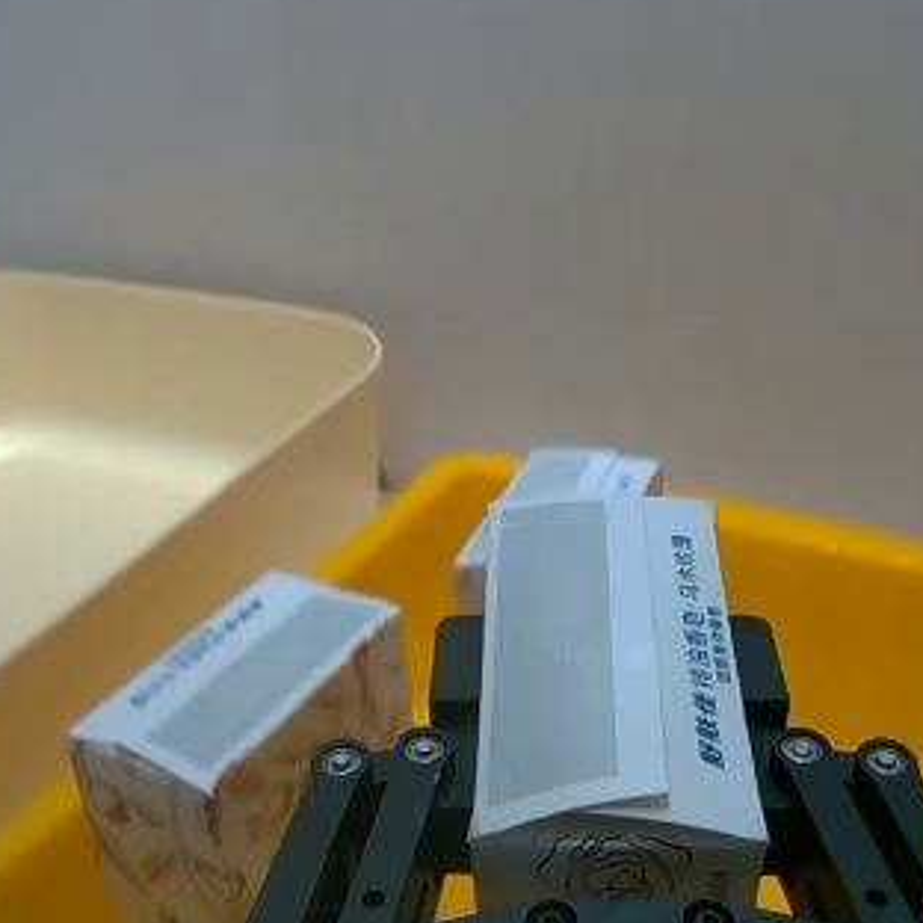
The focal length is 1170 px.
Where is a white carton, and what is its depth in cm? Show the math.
Position in the image: (619, 791)
Opposite edges: (483, 703), (740, 696)
Span in pixels = √((740 − 483)² + (703 − 696)²) = 257 px
True span ≈ 3.3 cm
Distance from the camera = focal length × true span ÷ span in pixels = 1170 × 3.3 ÷ 257 = 15.0 cm
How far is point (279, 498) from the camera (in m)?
0.374
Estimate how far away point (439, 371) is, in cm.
47.4
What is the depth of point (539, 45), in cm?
40.1
